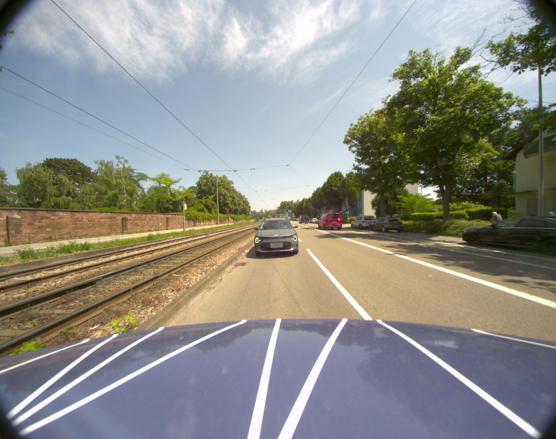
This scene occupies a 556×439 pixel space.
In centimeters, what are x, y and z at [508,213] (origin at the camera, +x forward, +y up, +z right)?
(2130, 85, 2508)

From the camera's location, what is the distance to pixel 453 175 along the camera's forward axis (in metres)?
14.0

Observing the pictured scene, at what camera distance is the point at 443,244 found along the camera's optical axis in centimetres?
1134

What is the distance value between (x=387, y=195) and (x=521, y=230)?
22.9 m

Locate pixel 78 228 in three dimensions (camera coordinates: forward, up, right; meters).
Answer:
(13.96, -0.46, -14.32)

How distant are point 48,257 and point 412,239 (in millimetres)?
19596

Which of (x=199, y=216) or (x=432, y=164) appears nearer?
(x=432, y=164)

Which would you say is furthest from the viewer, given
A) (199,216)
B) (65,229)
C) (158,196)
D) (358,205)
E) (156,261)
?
(158,196)

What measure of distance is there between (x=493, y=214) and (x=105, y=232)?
30.1 m

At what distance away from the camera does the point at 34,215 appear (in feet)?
37.6

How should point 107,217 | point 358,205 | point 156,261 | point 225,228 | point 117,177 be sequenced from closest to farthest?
point 156,261 → point 107,217 → point 225,228 → point 117,177 → point 358,205

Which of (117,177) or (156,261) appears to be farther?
(117,177)

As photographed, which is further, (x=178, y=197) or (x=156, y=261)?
(x=178, y=197)

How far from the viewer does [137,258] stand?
8506 millimetres

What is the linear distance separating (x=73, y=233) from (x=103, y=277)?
1182cm

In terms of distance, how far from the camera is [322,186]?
6494 cm

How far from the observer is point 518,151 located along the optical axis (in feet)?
56.1

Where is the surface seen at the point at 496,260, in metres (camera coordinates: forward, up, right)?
(7.00, -1.41, 7.81)

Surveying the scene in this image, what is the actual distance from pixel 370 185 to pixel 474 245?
1425 centimetres

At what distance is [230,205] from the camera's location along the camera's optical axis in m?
62.2

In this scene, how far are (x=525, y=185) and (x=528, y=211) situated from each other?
2204 mm

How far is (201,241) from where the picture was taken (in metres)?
15.0

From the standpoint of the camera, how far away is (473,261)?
6.84m
